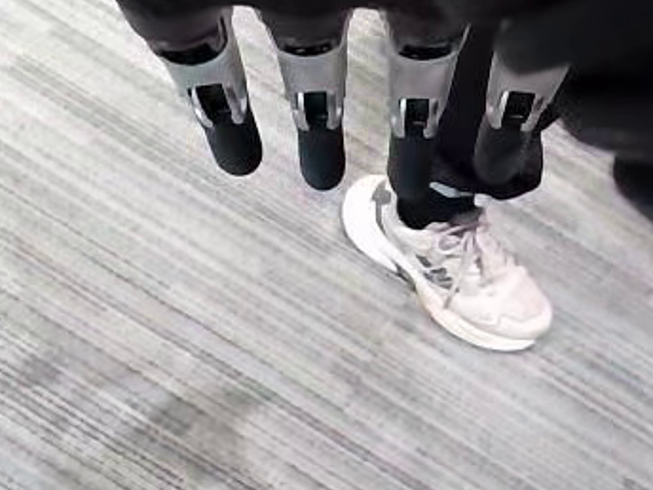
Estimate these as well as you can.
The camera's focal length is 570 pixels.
The depth of the surface at (23, 443) is 55.0 cm.
The surface at (107, 86) has a depth from the camera of 76.3 cm.
Measured from the camera, the surface at (262, 454) is 56.2 cm away.
From the viewpoint of this photo, the surface at (437, 401) is 60.4 cm away.
Seen from the camera, the surface at (179, 405) lies at a depth of 57.9 cm.
